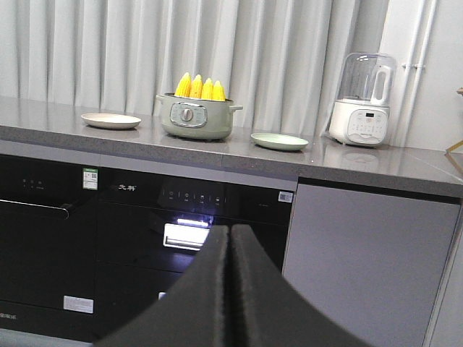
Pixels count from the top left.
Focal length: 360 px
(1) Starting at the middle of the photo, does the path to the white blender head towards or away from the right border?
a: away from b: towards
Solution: b
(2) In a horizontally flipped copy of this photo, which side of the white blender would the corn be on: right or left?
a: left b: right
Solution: b
